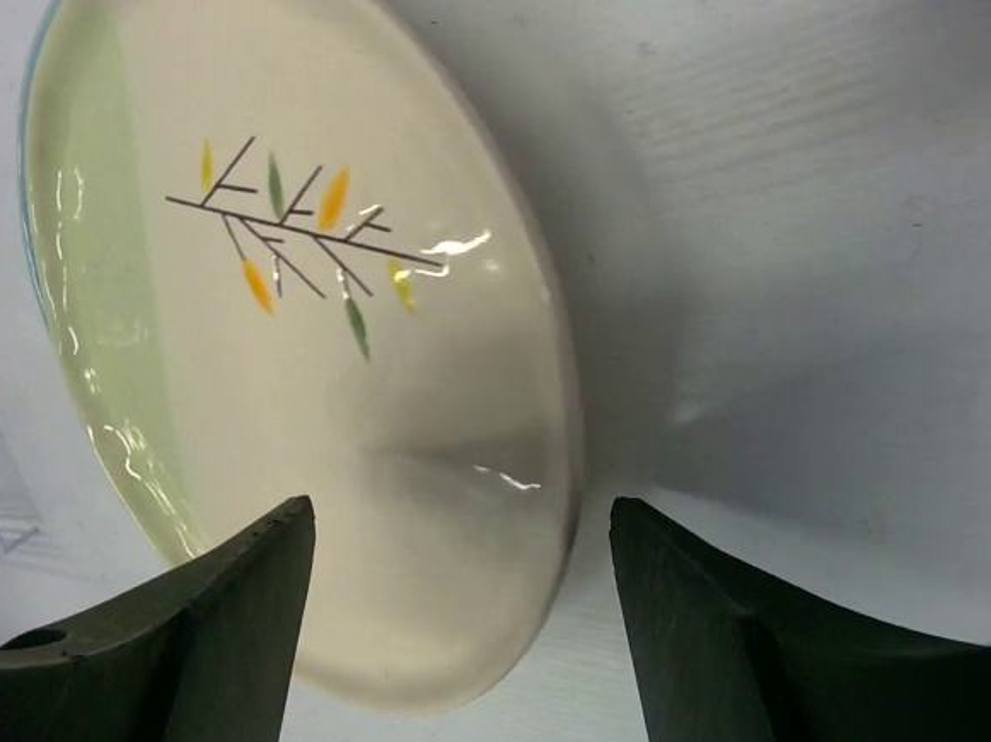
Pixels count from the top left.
The horizontal offset in the image from the tool tip to the plate @ (306, 342) is 44 mm to the left.
In the pointing direction, the distance still to close between the jaws and the plate @ (306, 342) is 63 mm.
